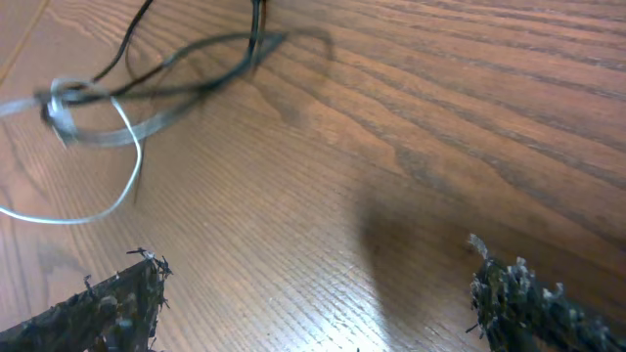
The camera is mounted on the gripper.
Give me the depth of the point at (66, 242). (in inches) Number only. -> 11.6
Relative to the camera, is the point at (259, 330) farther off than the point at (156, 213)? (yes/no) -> No.
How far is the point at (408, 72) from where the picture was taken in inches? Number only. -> 6.6
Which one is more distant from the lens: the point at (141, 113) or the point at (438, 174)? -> point at (141, 113)
